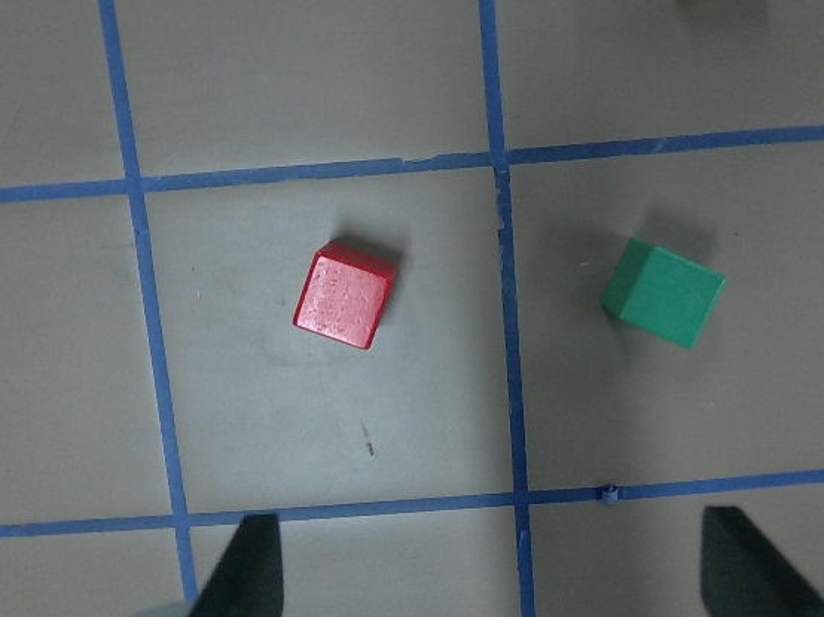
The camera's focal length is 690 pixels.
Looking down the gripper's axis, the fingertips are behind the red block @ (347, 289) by 25.2 cm.
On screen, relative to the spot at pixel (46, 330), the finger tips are lower.
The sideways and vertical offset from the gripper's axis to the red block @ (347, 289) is 6.5 cm to the left and 2.2 cm up.
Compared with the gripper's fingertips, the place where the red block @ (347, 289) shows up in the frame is higher.
